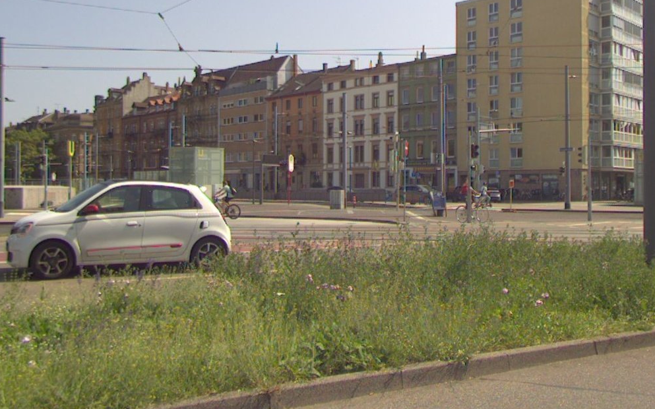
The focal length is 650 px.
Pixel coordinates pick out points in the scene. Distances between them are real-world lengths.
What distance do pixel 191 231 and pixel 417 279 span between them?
18.0 feet

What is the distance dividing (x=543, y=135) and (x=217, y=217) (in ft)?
209

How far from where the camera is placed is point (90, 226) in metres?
10.4

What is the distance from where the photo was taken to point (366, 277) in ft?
24.1

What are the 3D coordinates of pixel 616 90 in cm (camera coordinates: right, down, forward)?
(3183, -1212, 7037)

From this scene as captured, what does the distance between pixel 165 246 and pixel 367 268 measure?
494 centimetres

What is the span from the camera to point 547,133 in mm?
69084

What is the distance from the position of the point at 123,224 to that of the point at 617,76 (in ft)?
233

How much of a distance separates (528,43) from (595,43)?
281 inches

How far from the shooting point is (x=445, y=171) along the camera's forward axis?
79.6m

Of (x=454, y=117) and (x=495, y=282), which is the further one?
(x=454, y=117)

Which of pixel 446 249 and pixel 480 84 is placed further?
pixel 480 84

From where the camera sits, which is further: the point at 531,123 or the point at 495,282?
the point at 531,123

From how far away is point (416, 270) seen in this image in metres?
6.94

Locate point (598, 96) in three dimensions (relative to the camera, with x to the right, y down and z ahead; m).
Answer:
(29.58, -11.30, 69.76)

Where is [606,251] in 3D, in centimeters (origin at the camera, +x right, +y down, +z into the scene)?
(394, 63, 913)

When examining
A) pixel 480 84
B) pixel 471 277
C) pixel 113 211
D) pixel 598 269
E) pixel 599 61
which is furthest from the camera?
pixel 480 84

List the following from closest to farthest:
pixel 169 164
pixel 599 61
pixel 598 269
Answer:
pixel 598 269, pixel 169 164, pixel 599 61

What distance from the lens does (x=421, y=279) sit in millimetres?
6626

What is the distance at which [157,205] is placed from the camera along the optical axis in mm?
11130

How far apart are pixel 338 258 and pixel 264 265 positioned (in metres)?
0.86

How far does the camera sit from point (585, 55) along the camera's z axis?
6770 centimetres

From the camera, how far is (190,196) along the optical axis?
12341mm
